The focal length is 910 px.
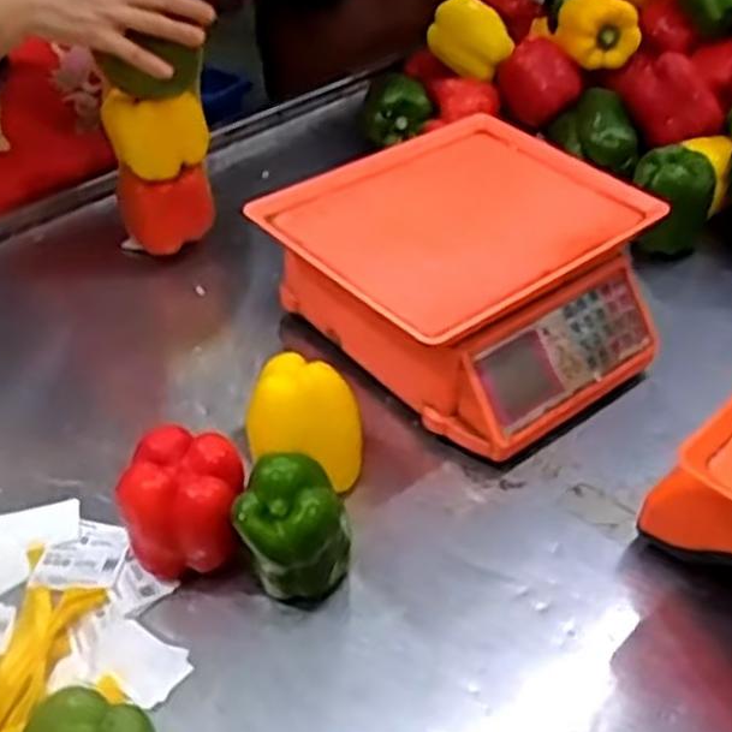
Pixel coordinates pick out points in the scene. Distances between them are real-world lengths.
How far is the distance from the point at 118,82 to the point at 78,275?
0.219 meters

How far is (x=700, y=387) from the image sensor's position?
2.613 feet

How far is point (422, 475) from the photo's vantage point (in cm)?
74.6

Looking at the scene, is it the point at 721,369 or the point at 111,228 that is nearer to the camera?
the point at 721,369

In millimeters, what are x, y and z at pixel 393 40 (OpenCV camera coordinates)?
(39, -450, 1249)

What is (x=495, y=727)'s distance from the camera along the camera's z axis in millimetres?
562

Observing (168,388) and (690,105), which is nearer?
(168,388)

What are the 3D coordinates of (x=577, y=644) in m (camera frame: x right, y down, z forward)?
(0.143, 0.188, 0.605)

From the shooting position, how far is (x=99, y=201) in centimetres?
101.1

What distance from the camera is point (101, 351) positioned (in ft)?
2.843

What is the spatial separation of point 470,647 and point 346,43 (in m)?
0.925

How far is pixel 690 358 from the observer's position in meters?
0.818

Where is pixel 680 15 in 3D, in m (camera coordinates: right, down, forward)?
(0.347, -0.387, 0.980)

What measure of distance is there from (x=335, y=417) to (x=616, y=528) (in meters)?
0.229

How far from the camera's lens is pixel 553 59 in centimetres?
100.2

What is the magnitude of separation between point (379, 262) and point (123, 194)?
11.48 inches

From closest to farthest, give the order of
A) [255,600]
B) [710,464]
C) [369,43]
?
[710,464]
[255,600]
[369,43]

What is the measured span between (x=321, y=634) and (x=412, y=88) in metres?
0.670

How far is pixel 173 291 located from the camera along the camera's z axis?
0.907 metres

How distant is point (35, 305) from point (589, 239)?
21.24 inches

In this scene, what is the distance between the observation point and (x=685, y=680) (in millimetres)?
584

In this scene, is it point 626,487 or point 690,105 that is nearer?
point 626,487

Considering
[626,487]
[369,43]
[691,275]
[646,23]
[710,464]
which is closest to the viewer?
[710,464]
